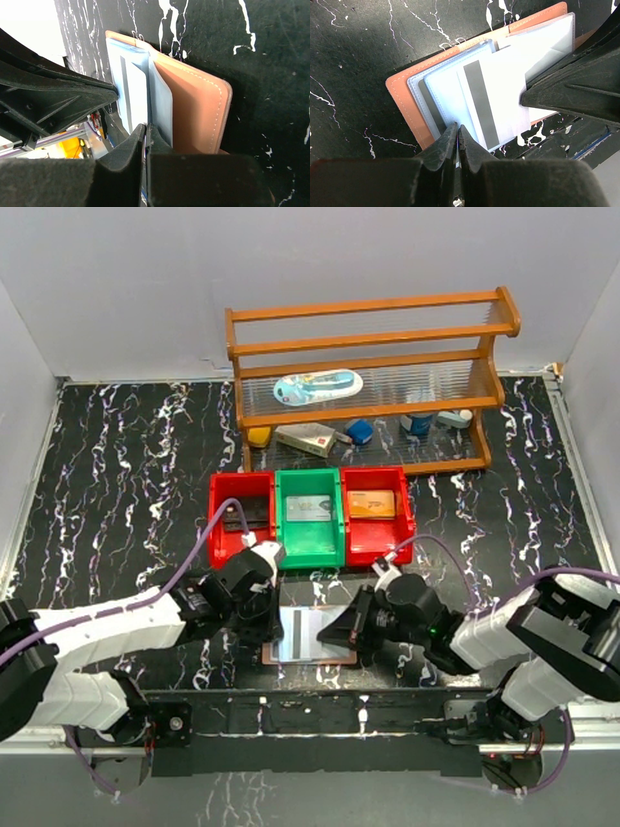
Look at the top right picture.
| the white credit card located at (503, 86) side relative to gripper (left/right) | Right. |
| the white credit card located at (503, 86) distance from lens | 6.0 inches. |
